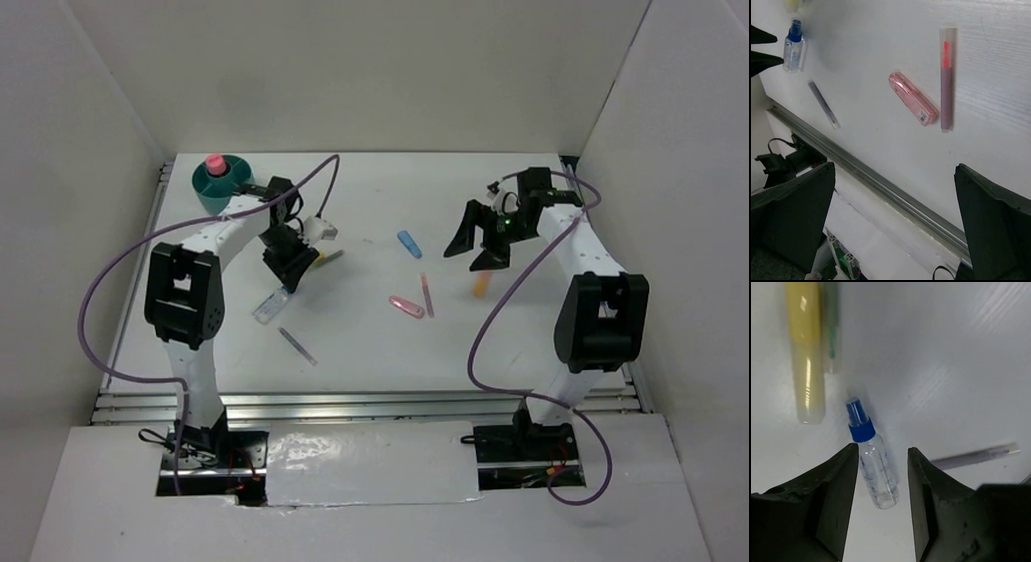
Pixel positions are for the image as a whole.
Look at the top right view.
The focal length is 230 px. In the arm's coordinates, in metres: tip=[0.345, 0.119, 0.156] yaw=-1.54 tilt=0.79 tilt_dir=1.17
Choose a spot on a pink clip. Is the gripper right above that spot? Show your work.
Pink clip: at (912, 99)
Where the gripper would land: (990, 102)
Offset right in the picture ≈ -0.096 m
Offset up in the picture ≈ -0.021 m
Picture right, in the arm's axes = (cos(yaw), sin(yaw)) = (cos(-1.54), sin(-1.54)) = (0.031, -1.000)
Picture up, in the arm's axes = (-sin(yaw), cos(yaw)) = (1.000, 0.031)
Move = offset right × picture right + offset up × picture up = -0.096 × (0.031, -1.000) + (-0.021) × (1.000, 0.031) = (-0.024, 0.095) m
Target = tip + move = (0.345, 0.119) + (-0.024, 0.095) = (0.321, 0.214) m
Distance to move = √((-0.024)² + 0.095²) = 0.098 m
Lined up (within 0.02 m)? 0.098 ≥ 0.02, so no
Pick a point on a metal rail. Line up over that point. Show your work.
Metal rail: at (875, 181)
Where the gripper would land: (990, 102)
Offset right in the picture ≈ -0.211 m
Offset up in the picture ≈ -0.249 m
Picture right, in the arm's axes = (cos(yaw), sin(yaw)) = (cos(-1.54), sin(-1.54)) = (0.031, -1.000)
Picture up, in the arm's axes = (-sin(yaw), cos(yaw)) = (1.000, 0.031)
Move = offset right × picture right + offset up × picture up = -0.211 × (0.031, -1.000) + (-0.249) × (1.000, 0.031) = (-0.256, 0.203) m
Target = tip + move = (0.345, 0.119) + (-0.256, 0.203) = (0.089, 0.322) m
Distance to move = √((-0.256)² + 0.203²) = 0.327 m
Lined up before the move (within 0.02 m)? 0.327 ≥ 0.02, so no
